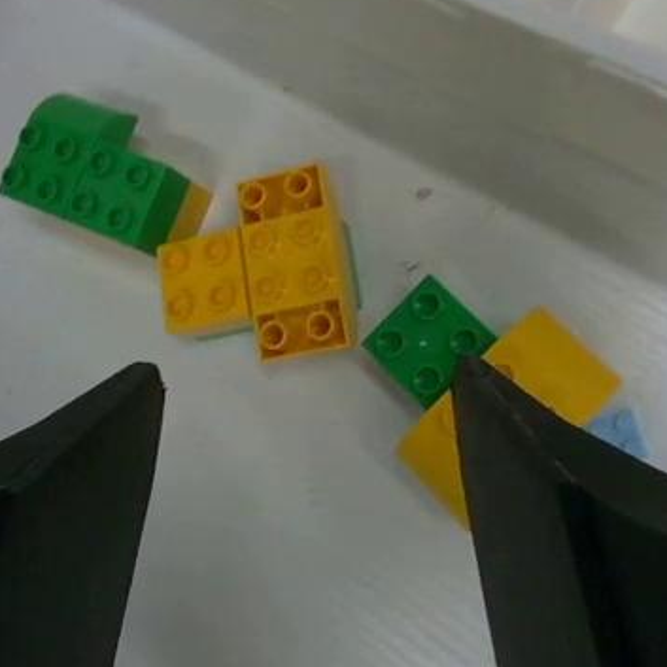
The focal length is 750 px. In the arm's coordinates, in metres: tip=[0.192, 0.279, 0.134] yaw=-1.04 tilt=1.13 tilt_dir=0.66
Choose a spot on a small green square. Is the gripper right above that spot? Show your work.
Small green square: at (427, 339)
Spot straight below the gripper: (408, 410)
Gap right in the image ≈ 0.012 m
Gap up in the image ≈ 0.018 m
Image right, in the arm's axes = (cos(yaw), sin(yaw)) = (cos(-1.04), sin(-1.04)) = (0.506, -0.862)
Image up, in the arm's axes = (-sin(yaw), cos(yaw)) = (0.862, 0.506)
Move = gap right × image right + gap up × image up = 0.012 × (0.506, -0.862) + 0.018 × (0.862, 0.506) = (0.022, -0.001) m
Target = tip + move = (0.192, 0.279) + (0.022, -0.001) = (0.214, 0.278) m
Length of the move = √(0.022² + (-0.001)²) = 0.022 m
Lined up (within 0.02 m)? 0.022 ≥ 0.02, so no
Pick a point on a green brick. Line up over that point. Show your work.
Green brick: at (91, 174)
Spot straight below the gripper: (408, 410)
Gap right in the image ≈ -0.102 m
Gap up in the image ≈ 0.082 m
Image right, in the arm's axes = (cos(yaw), sin(yaw)) = (cos(-1.04), sin(-1.04)) = (0.506, -0.862)
Image up, in the arm's axes = (-sin(yaw), cos(yaw)) = (0.862, 0.506)
Move = gap right × image right + gap up × image up = -0.102 × (0.506, -0.862) + 0.082 × (0.862, 0.506) = (0.019, 0.129) m
Target = tip + move = (0.192, 0.279) + (0.019, 0.129) = (0.211, 0.408) m
Length of the move = √(0.019² + 0.129²) = 0.130 m
Lined up already (within 0.02 m)? 0.130 ≥ 0.02, so no
